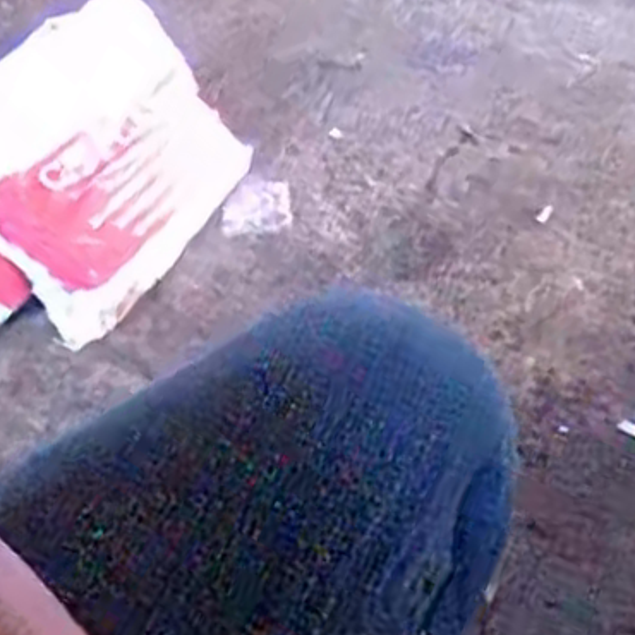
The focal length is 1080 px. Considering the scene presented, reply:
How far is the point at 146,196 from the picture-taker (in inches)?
51.73

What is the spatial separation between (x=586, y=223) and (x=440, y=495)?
0.45 meters

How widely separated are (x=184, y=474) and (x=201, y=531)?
0.07 meters

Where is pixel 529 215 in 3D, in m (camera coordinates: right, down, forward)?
(0.280, -0.135, 1.420)

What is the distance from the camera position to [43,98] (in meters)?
1.38

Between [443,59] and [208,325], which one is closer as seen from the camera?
[208,325]

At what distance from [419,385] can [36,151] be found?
521 mm

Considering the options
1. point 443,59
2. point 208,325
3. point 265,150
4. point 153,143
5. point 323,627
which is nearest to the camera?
point 323,627

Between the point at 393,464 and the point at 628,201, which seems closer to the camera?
the point at 393,464

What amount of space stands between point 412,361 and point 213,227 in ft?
1.14

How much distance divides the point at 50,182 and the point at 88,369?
0.714 ft

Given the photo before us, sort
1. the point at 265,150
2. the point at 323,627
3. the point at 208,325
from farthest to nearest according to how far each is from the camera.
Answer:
1. the point at 265,150
2. the point at 208,325
3. the point at 323,627

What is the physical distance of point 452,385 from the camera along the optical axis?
1.22 metres

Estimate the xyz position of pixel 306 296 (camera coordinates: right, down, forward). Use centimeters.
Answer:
(-1.4, -2.6, 131.7)

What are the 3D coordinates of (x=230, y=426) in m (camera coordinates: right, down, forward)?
(-0.098, 0.123, 1.221)

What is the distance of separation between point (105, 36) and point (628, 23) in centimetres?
103.3

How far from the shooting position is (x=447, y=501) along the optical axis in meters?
1.15

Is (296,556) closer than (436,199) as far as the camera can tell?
Yes

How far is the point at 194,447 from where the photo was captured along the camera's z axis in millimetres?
1216

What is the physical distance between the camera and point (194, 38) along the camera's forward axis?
81.90 inches

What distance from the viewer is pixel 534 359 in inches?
47.65

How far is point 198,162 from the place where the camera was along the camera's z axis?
1425 mm

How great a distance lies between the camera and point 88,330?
1.21 m
